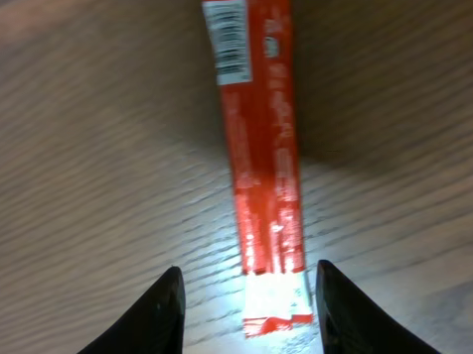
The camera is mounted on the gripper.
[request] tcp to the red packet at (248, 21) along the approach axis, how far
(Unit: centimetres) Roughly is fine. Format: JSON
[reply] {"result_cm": 6}
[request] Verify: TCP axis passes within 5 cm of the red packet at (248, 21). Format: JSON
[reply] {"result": false}
